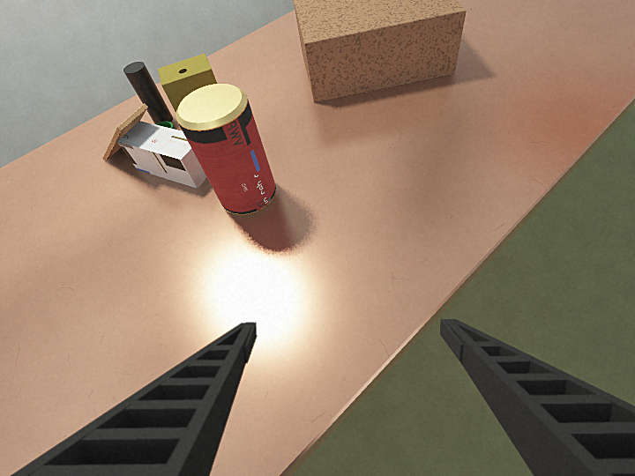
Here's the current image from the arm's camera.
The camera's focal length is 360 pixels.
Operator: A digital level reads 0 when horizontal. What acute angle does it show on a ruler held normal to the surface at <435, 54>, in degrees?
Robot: 0 degrees.
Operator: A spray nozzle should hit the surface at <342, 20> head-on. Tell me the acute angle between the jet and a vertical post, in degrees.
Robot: 0 degrees.
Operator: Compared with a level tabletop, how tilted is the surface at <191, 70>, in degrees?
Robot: 1 degree.
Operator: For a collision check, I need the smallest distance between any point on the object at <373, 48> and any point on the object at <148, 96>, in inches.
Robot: 8.2 inches.
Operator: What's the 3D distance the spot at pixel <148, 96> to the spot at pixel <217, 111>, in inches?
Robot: 9.5 inches.
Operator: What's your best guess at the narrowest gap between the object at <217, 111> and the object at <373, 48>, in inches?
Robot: 5.9 inches.
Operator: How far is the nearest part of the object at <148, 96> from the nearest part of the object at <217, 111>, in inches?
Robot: 7.0 inches.
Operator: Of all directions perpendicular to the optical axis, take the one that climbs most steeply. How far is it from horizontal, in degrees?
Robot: 36 degrees.
